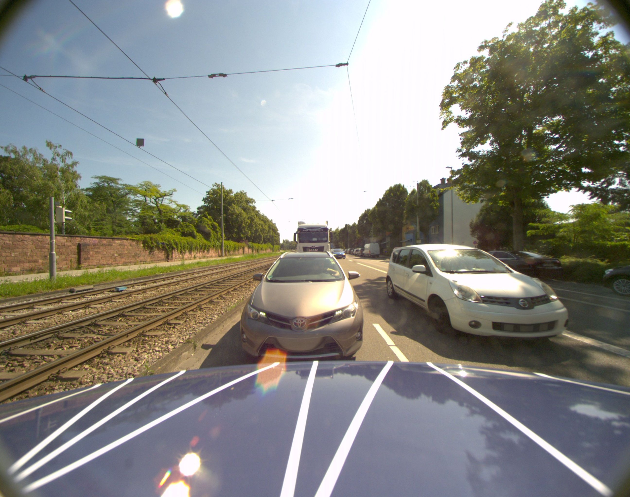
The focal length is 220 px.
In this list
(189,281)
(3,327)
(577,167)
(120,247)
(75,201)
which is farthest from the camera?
(75,201)

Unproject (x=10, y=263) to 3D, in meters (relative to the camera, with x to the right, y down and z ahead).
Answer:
(-14.46, 0.58, 10.46)

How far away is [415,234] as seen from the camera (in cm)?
3516

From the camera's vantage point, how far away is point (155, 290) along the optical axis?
858 centimetres

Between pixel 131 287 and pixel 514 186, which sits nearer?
pixel 131 287

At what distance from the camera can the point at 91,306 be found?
6195 millimetres

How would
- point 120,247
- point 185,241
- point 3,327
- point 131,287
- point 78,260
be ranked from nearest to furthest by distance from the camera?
point 3,327
point 131,287
point 78,260
point 120,247
point 185,241

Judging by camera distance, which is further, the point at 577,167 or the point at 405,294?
the point at 577,167

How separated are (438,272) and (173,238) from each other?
79.5 ft

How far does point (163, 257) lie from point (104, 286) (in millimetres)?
13115

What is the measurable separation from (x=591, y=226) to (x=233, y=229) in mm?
50877

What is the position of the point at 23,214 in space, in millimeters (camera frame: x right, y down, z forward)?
(-30844, -3869, 23280)

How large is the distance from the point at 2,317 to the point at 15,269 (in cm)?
845

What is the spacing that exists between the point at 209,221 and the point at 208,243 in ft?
13.1

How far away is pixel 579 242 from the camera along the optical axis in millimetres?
15372

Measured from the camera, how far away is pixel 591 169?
11.5 m

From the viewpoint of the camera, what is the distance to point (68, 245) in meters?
12.9

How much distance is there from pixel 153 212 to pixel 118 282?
126 ft

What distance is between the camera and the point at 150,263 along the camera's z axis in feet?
62.8

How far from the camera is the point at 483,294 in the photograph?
378 cm

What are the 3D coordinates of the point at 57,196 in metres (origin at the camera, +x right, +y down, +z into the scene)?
(-29.30, -6.14, 25.03)

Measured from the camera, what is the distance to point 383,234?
57.7 meters

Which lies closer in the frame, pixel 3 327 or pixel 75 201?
pixel 3 327
